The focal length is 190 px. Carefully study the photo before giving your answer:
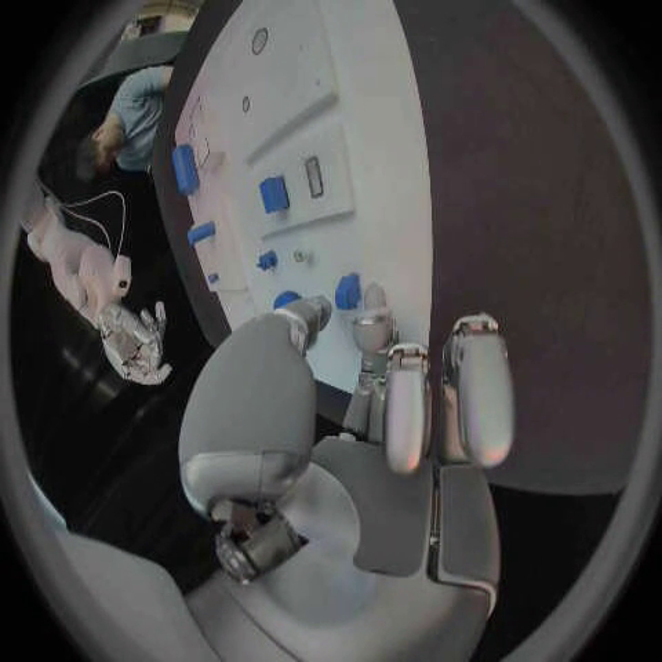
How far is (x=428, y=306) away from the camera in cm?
12.6

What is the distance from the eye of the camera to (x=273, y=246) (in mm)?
187

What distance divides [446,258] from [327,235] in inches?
3.61

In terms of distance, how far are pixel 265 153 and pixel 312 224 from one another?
74 millimetres

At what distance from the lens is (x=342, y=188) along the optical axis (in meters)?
0.11

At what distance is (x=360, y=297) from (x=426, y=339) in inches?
2.42

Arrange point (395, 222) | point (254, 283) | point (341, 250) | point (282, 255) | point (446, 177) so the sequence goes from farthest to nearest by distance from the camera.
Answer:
point (254, 283), point (282, 255), point (341, 250), point (395, 222), point (446, 177)

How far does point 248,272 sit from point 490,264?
0.26 meters

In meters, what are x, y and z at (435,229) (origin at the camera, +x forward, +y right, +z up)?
(0.101, 0.064, 0.051)

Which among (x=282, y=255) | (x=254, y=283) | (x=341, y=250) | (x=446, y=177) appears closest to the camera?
(x=446, y=177)

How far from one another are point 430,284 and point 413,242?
0.088 feet

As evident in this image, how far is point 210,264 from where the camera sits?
0.28 metres

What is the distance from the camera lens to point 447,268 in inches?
4.21

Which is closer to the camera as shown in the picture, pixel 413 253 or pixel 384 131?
pixel 384 131

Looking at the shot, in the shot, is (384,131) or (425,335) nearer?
(384,131)

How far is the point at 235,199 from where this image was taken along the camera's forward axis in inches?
7.09

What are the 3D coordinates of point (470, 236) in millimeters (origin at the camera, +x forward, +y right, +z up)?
(90, 83, 46)

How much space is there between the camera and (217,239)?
0.761ft

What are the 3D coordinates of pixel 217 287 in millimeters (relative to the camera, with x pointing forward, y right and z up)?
(300, -214, 65)

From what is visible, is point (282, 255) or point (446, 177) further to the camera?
point (282, 255)

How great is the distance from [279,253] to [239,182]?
3.28 inches

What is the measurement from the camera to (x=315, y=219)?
144 millimetres

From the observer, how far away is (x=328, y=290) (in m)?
0.17
